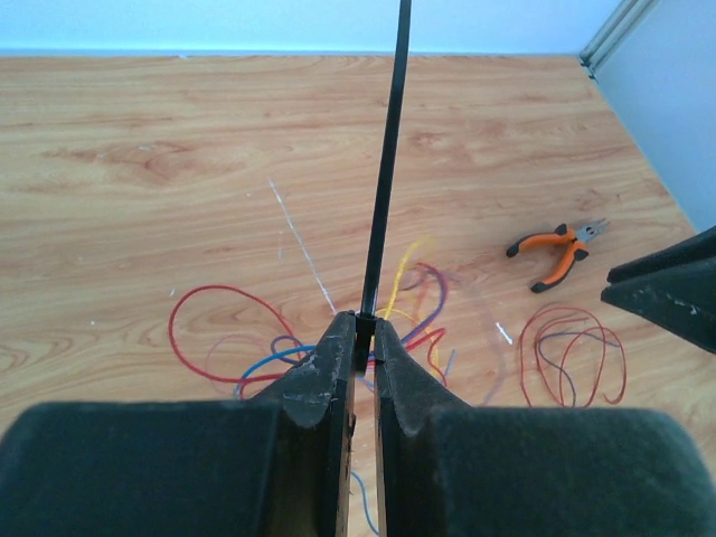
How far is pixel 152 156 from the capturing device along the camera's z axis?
0.435 metres

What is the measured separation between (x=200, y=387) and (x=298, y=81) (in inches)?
14.91

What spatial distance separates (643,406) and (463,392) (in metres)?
0.209

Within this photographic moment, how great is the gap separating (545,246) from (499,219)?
0.064 m

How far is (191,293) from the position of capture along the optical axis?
0.383 m

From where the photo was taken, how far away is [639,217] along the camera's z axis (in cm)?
59.1

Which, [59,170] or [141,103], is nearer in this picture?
[59,170]

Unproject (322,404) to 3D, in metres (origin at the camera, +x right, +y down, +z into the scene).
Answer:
(-0.007, 0.023, 0.078)

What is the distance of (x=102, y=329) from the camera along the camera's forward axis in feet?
1.152

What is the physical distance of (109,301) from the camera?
0.362 metres

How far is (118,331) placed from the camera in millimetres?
354

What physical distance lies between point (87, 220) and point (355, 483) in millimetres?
326

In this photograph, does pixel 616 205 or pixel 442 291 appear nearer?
pixel 442 291

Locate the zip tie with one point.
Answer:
(383, 168)

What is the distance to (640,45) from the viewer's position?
70.3cm

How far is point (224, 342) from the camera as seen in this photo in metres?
0.372

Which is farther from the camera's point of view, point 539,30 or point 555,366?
point 539,30

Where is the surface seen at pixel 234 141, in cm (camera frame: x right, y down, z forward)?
(-14.0, -14.1, 46.8)
